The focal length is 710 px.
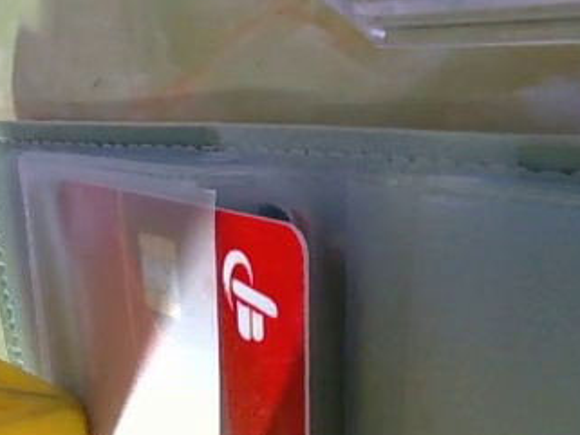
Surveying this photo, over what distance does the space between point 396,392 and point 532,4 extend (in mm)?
47

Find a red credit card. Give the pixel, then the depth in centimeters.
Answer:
[266,365], 8.1 centimeters

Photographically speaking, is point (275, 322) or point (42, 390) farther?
point (42, 390)

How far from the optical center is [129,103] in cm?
11.2

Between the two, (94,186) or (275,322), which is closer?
(275,322)

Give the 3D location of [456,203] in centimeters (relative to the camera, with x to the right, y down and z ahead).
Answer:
(1.8, -0.1, 7.8)

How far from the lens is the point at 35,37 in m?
0.123

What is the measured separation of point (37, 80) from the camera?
126mm

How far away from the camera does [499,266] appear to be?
0.249 ft

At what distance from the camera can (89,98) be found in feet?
0.387

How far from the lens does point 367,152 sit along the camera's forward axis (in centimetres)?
8.7

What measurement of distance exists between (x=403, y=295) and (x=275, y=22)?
38mm

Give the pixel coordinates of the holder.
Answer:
(561, 383)

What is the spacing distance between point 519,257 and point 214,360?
0.047 meters

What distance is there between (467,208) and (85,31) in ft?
0.232

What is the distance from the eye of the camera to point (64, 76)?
0.121 metres

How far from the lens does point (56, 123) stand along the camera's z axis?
0.124 meters

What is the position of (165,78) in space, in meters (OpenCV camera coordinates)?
(-0.019, -0.021, 0.106)
